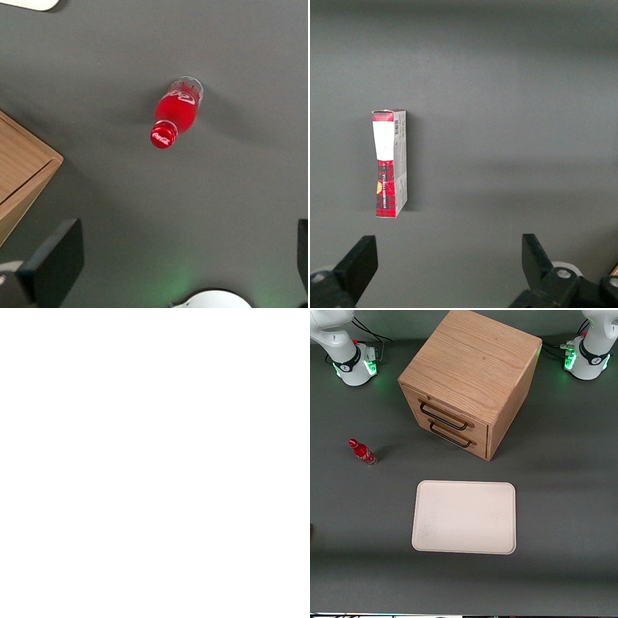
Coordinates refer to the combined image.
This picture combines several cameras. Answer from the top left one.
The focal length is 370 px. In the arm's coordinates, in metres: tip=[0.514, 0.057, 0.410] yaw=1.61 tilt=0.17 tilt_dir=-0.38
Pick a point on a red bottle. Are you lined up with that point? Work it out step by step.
Red bottle: pixel (174, 110)
Where the gripper would land: (222, 58)
Gap right in the picture ≈ -0.055 m
Gap up in the picture ≈ -0.043 m
Picture right, in the arm's axes = (cos(yaw), sin(yaw)) = (cos(1.61), sin(1.61)) = (-0.039, 0.999)
Picture up, in the arm's axes = (-sin(yaw), cos(yaw)) = (-0.999, -0.039)
Move = gap right · picture right + gap up · picture up = -0.055 · (-0.039, 0.999) + (-0.043) · (-0.999, -0.039) = (0.045, -0.053) m
New position = tip + move = (0.514, 0.057) + (0.045, -0.053) = (0.559, 0.004) m
Length of the move = √(0.045² + (-0.053)²) = 0.070 m
Lined up (within 0.02 m)? 0.070 ≥ 0.02, so no
